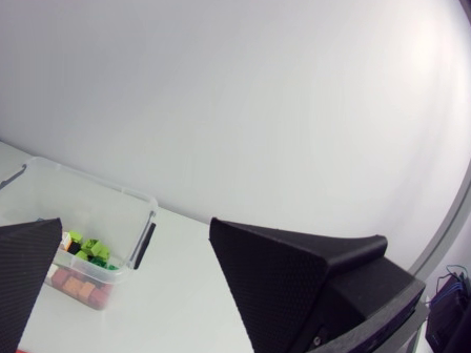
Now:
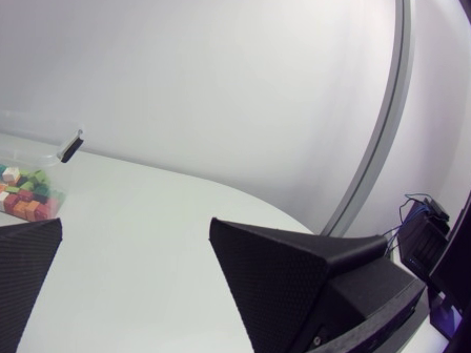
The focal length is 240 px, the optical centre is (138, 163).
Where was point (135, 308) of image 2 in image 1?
out of view
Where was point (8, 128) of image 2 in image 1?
[59, 185]
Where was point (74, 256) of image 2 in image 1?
[130, 351]
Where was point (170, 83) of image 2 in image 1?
[256, 141]
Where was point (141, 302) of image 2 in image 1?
out of view
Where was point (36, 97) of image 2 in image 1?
[92, 132]
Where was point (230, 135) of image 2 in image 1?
[308, 204]
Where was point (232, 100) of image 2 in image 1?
[319, 168]
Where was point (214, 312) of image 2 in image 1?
out of view
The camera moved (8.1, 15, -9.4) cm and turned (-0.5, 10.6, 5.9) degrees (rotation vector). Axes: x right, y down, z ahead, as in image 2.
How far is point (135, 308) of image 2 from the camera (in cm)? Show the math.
Match in image 1: out of view, so can't triangulate
Depth by eye: about 33.5 cm
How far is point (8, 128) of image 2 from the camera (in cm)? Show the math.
Match in image 1: (59, 185)
Lens distortion: too large to triangulate
Depth by eye: about 53.1 cm
